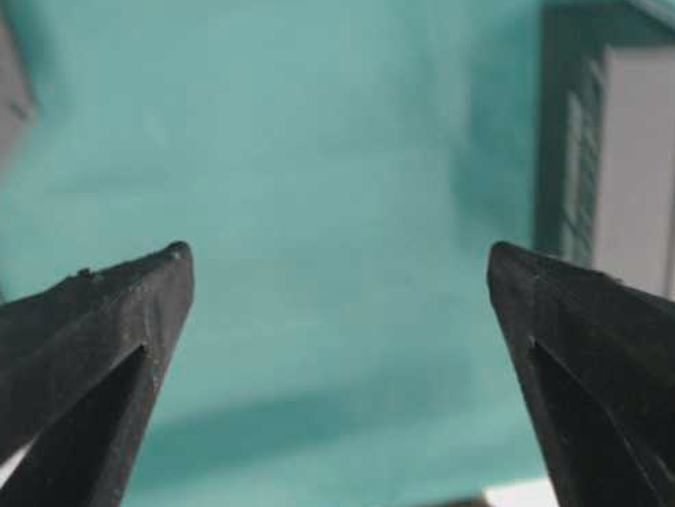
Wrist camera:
Seen from the camera, of the box at (634, 155) and pixel (55, 180) the further one is pixel (55, 180).
Comparing pixel (358, 270) with pixel (596, 150), the object at greater depth is pixel (358, 270).
Between pixel (577, 192) and pixel (512, 258), the one closer to the camera is pixel (512, 258).
Along the camera's viewing axis, pixel (206, 384) is 48.4 cm out.
Taking depth into account, the box at (634, 155) and pixel (206, 384) are 26.1 cm apart.
